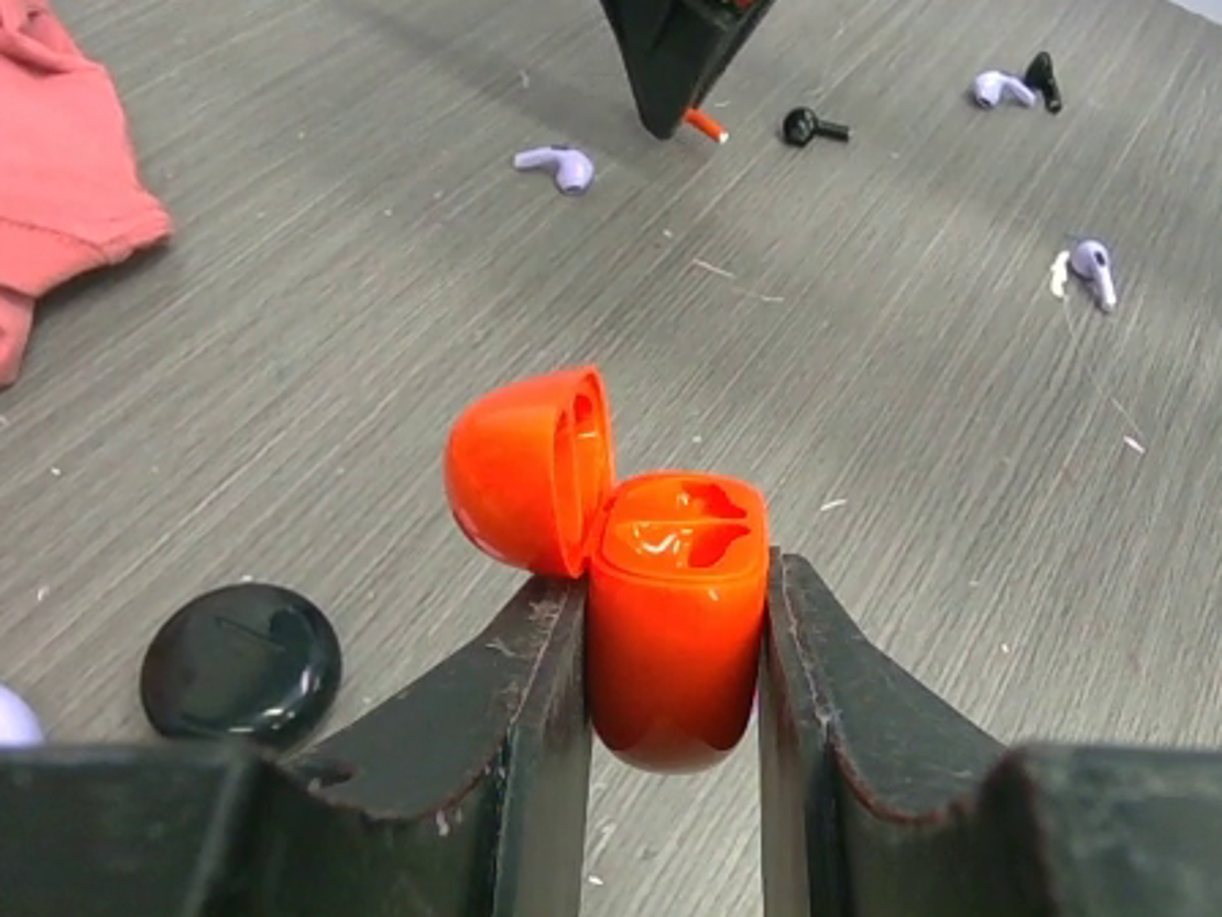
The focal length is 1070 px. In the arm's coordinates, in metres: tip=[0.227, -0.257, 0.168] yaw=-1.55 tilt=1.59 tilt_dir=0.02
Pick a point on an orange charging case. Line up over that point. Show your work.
Orange charging case: at (666, 544)
Going straight down, the gripper lands at: (666, 573)
Error right in the picture ~ -0.003 m
Error up in the picture ~ -0.012 m (measured parallel to the ground, though from here the point appears above the landing spot)
Picture right, in the arm's axes = (cos(yaw), sin(yaw)) = (cos(-1.55), sin(-1.55)) = (0.021, -1.000)
Picture up, in the arm's axes = (-sin(yaw), cos(yaw)) = (1.000, 0.021)
Move = error right * picture right + error up * picture up = -0.003 * (0.021, -1.000) + (-0.012) * (1.000, 0.021) = (-0.012, 0.003) m
New position = tip + move = (0.227, -0.257) + (-0.012, 0.003) = (0.215, -0.254) m
Length of the move = sqrt((-0.012)**2 + 0.003**2) = 0.012 m
Lined up to begin with (within 0.02 m)? 0.012 < 0.02, so yes
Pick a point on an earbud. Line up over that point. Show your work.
Earbud: at (568, 162)
Going straight down, the gripper lands at: (666, 573)
Error right in the picture ~ -0.027 m
Error up in the picture ~ 0.279 m
Picture right, in the arm's axes = (cos(yaw), sin(yaw)) = (cos(-1.55), sin(-1.55)) = (0.021, -1.000)
Picture up, in the arm's axes = (-sin(yaw), cos(yaw)) = (1.000, 0.021)
Move = error right * picture right + error up * picture up = -0.027 * (0.021, -1.000) + 0.279 * (1.000, 0.021) = (0.278, 0.033) m
New position = tip + move = (0.227, -0.257) + (0.278, 0.033) = (0.505, -0.224) m
Length of the move = sqrt(0.278**2 + 0.033**2) = 0.280 m
Lined up to begin with (within 0.02 m)? 0.280 >= 0.02, so no
